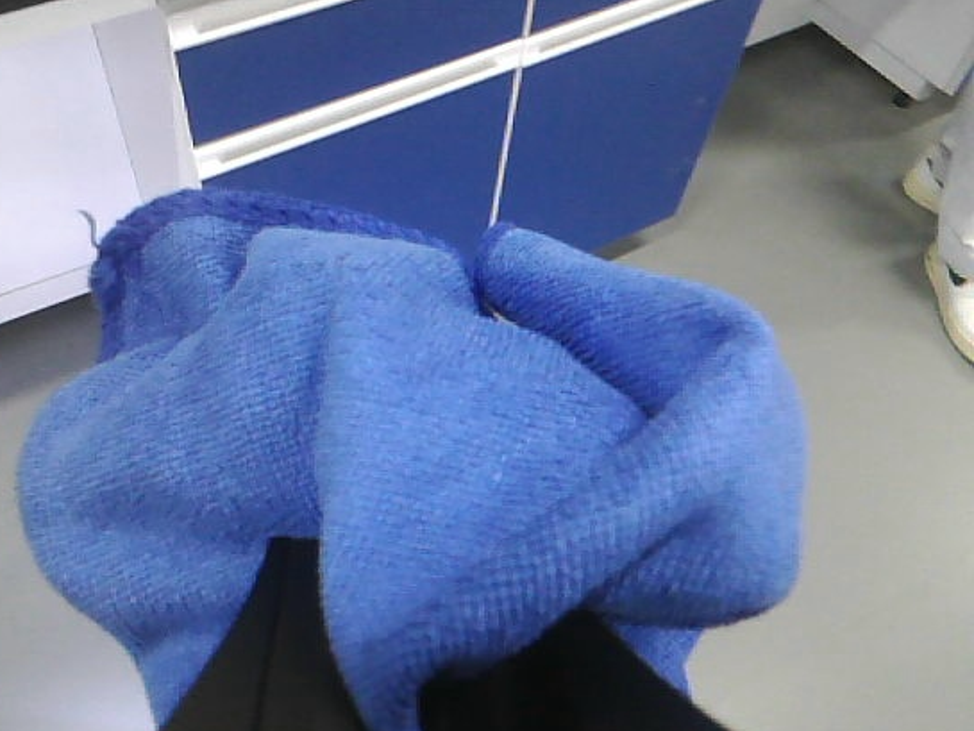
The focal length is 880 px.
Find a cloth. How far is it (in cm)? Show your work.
Position in the image: (308, 374)
Endpoints: (29, 440), (798, 540)
Size in pixels = √((798 - 29)² + (540 - 440)²) = 775 px
Physical size ≈ 9.9 cm
Distance from the camera = focal length × physical size / size in pixels = 880 × 9.9 / 775 = 11.2 cm
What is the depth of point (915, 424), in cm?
136.1
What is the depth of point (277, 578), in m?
0.099
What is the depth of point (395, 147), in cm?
101.4
